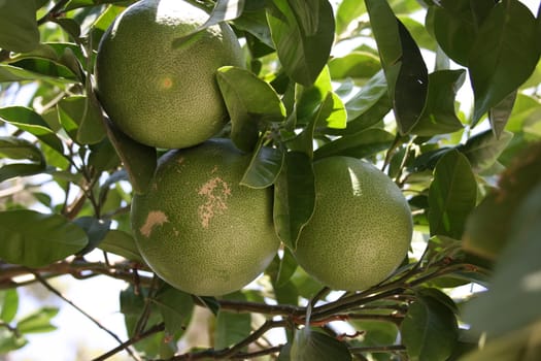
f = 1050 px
(1) Not the length, the width: how wide is the green leaf near <294, 197>? [cm]
Solution: roughly 3.2 cm
(2) How wide should I open the fingers to get around the round green citrus fruit near <205, 220>? [cm]
Solution: roughly 11.8 cm
(3) Distance of the green leaf near <294, 197> from the lens? [cm]
Solution: roughly 81.7 cm
